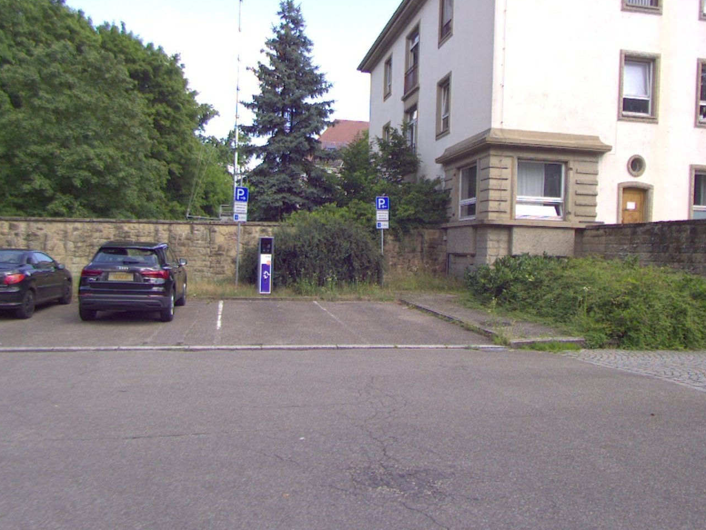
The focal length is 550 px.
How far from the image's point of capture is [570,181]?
59.0 feet

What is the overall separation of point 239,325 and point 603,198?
1345cm

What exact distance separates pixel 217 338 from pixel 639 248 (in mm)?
12004

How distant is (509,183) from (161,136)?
35.3 m

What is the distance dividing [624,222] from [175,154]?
38582 mm

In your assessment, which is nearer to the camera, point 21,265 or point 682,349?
point 682,349

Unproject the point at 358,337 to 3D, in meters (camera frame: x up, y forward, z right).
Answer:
(-1.23, 9.71, 0.10)

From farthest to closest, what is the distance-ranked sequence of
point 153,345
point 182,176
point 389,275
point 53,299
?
point 182,176 → point 389,275 → point 53,299 → point 153,345

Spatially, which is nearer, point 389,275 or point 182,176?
point 389,275

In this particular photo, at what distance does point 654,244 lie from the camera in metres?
14.8

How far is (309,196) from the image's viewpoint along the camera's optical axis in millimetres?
21126

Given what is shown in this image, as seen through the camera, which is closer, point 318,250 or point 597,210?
point 318,250

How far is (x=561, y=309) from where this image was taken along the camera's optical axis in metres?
11.8

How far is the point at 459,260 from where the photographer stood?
1913 cm

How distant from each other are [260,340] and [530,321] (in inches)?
223

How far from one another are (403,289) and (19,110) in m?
21.1

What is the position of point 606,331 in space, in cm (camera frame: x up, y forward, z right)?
(-120, 1031, 473)

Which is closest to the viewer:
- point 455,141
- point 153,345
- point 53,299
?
point 153,345

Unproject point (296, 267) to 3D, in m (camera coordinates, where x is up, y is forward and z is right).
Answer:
(-0.07, 16.81, -1.73)

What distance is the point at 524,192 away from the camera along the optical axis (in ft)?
58.4

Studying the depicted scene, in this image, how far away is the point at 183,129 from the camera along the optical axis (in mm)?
46576

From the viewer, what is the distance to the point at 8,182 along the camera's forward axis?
27250 millimetres

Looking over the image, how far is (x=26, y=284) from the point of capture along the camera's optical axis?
11.4 metres
